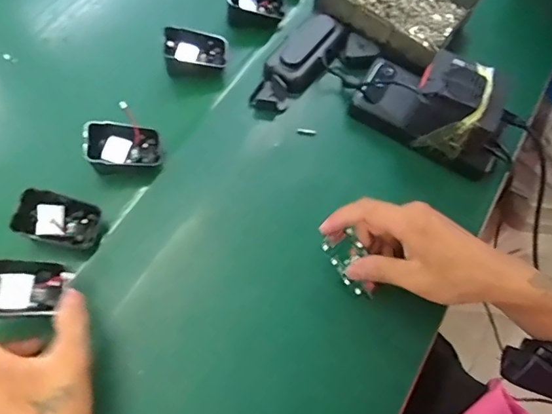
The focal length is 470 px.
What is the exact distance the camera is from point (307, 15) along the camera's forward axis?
546mm

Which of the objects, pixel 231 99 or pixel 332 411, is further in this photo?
pixel 231 99

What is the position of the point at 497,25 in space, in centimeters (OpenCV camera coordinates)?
(29.9, -24.5, 63.6)

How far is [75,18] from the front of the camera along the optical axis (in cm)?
56.3

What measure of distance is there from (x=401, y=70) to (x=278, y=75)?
0.131 meters

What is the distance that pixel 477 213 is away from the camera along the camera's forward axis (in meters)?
0.493

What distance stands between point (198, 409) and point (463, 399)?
1.134 feet

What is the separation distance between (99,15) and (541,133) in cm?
61.6

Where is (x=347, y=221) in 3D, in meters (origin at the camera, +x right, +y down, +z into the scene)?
(0.058, 0.011, 0.386)

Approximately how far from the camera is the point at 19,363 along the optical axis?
12.55 inches

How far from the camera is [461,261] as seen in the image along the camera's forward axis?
1.200 feet

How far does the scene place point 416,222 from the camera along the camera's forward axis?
37.5cm

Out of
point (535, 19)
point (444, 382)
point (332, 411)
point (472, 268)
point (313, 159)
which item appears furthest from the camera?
point (535, 19)

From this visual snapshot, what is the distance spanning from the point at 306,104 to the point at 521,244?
493mm

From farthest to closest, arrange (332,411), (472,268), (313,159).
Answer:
(313,159) > (332,411) > (472,268)

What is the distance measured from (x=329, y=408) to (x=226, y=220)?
0.190m

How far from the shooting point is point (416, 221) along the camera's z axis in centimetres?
37.6

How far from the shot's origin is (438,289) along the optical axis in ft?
1.240

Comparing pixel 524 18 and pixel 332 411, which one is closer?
pixel 332 411

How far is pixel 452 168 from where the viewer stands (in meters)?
0.491

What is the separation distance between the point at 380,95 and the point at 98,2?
35.2 centimetres

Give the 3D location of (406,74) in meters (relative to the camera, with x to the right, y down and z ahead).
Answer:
(0.139, -0.141, 0.501)

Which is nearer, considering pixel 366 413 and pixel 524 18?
pixel 366 413
